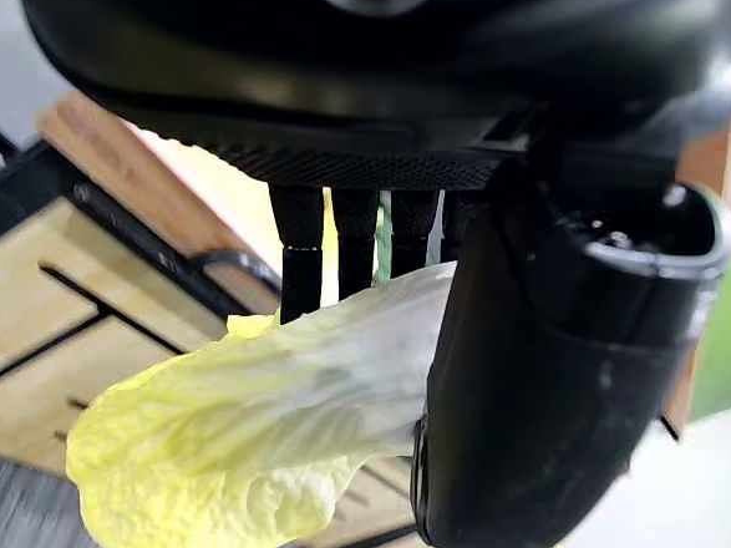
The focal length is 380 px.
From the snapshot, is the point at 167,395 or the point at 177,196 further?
the point at 177,196

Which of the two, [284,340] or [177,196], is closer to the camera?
[284,340]

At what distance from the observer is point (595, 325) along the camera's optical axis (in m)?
0.04

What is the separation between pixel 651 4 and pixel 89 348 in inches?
21.84

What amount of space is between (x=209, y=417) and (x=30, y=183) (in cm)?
31.8

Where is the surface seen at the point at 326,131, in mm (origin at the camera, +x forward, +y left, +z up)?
(63, 6, 23)

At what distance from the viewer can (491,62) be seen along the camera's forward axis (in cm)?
4.6

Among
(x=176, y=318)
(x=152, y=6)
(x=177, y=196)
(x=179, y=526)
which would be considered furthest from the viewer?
(x=176, y=318)

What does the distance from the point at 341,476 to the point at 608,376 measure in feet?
0.38

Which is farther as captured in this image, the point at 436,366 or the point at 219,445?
the point at 219,445

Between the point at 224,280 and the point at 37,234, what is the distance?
0.523 feet

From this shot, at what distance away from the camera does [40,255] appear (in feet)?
1.23

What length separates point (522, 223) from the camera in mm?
49

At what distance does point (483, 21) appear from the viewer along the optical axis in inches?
1.67

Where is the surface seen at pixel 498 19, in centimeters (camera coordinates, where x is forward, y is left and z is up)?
(4.2, -1.5, 2.8)

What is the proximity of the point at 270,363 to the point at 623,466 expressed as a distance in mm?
109

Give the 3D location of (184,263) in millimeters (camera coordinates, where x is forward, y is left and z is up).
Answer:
(378, 171, 10)

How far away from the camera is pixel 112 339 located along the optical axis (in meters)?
0.45

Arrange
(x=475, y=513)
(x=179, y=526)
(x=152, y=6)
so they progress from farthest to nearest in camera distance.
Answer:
(x=179, y=526)
(x=475, y=513)
(x=152, y=6)

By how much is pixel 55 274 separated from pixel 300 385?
0.38 m

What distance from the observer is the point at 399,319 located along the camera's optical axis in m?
0.13

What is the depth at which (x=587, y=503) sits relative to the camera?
6.1cm

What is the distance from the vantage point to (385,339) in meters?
0.13
